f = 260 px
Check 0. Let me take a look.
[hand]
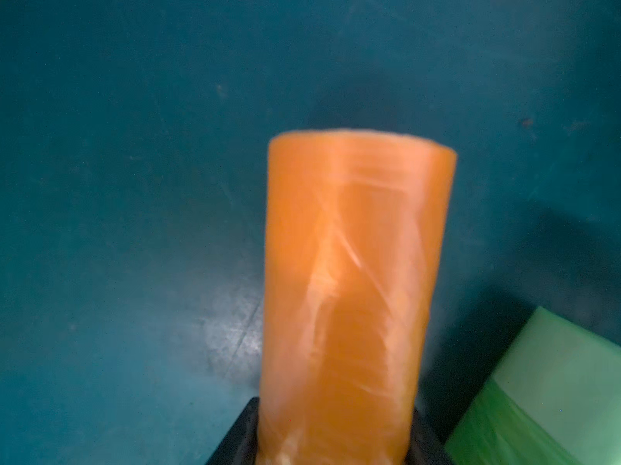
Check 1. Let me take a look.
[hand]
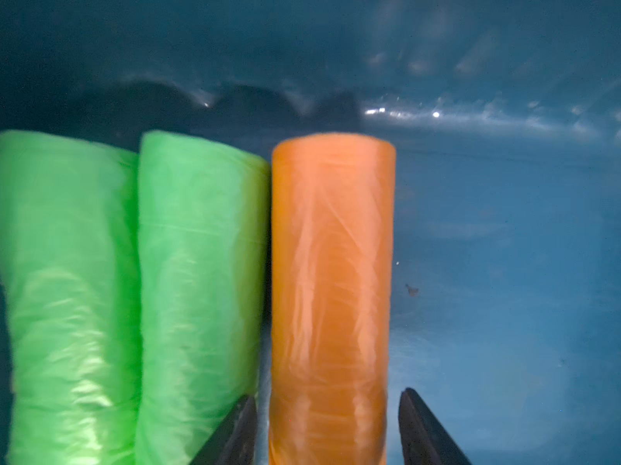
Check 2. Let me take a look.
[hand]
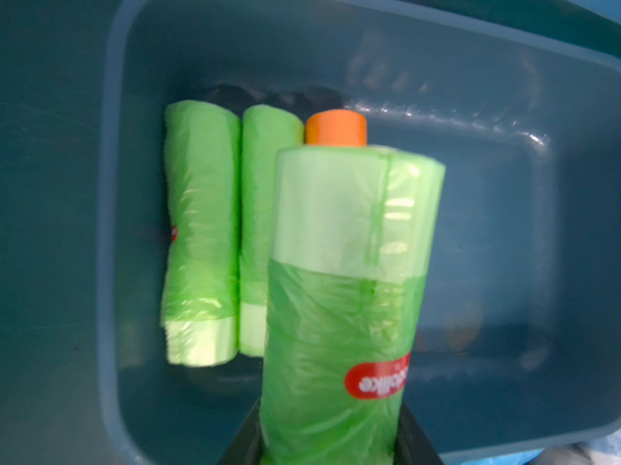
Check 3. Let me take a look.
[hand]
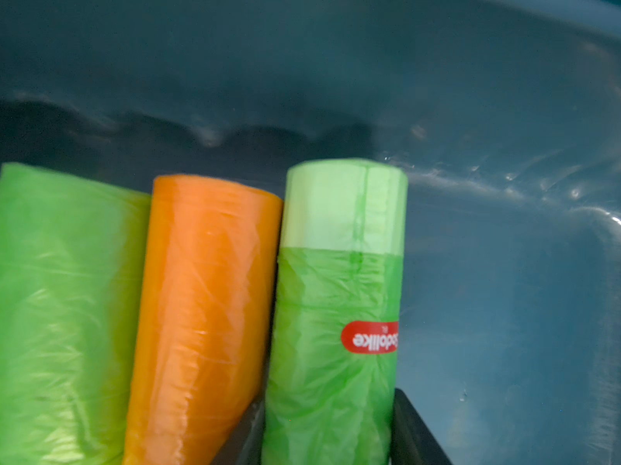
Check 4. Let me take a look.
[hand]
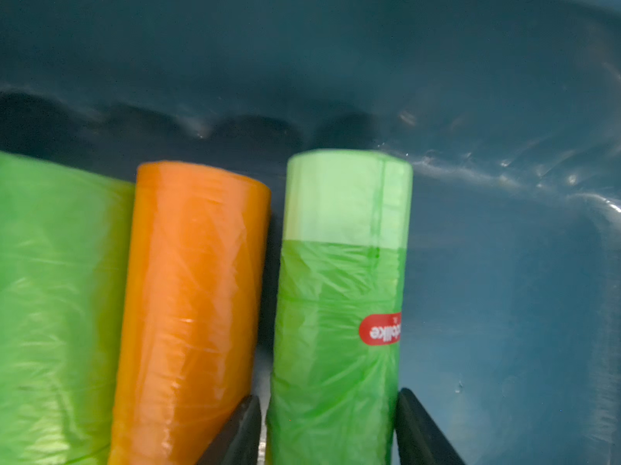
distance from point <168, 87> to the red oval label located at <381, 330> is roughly 11 cm
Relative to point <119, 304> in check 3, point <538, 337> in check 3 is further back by 5 cm.
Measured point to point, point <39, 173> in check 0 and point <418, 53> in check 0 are 13 cm apart.
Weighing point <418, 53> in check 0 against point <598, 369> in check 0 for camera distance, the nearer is point <598, 369> in check 0.
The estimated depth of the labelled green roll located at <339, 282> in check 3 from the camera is 7 cm.
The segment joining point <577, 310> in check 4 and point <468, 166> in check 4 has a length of 10 cm.
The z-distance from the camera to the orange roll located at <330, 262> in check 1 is 8 cm.
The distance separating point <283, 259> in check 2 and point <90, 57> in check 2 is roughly 23 cm.
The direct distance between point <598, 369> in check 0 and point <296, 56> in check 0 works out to 12 cm.
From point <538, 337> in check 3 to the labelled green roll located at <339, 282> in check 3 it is 14 cm.
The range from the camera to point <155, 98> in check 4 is 11 cm.
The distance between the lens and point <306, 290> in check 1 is 8 cm.
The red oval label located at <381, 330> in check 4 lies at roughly 7 cm from the camera.
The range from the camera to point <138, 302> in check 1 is 9 cm.
